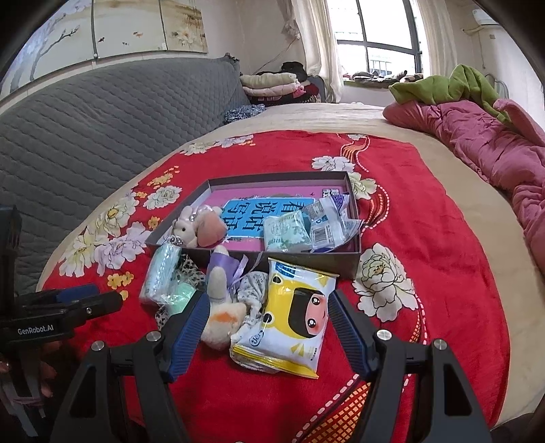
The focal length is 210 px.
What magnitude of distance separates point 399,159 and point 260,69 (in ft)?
7.971

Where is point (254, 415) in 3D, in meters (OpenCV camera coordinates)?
(-0.013, 0.146, 0.126)

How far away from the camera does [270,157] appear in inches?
21.32

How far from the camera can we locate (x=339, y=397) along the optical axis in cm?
12.8

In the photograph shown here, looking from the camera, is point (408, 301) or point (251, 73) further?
point (251, 73)

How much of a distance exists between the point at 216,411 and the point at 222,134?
1056 mm

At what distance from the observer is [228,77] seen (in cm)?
130.6

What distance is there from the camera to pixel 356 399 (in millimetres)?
121

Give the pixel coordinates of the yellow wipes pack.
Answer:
(290, 327)

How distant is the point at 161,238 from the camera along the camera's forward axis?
32.1 cm

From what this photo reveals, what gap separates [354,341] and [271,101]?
2.015 metres

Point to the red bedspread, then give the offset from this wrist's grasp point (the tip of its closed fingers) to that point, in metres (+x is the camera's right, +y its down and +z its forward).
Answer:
[443, 272], offset (0.224, 0.008, 0.072)

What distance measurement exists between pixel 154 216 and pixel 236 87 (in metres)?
1.594

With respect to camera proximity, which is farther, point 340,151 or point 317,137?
point 317,137

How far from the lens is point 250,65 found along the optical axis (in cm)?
190.8

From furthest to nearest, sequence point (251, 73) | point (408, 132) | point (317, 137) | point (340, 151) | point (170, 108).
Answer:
point (251, 73) > point (170, 108) > point (408, 132) > point (317, 137) > point (340, 151)

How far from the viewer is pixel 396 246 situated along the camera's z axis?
24.9cm

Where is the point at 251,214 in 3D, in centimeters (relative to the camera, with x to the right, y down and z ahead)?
(-3.1, -4.1, 35.1)

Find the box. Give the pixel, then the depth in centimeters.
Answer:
(344, 264), 21.3 centimeters

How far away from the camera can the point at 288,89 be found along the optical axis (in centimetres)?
150.8
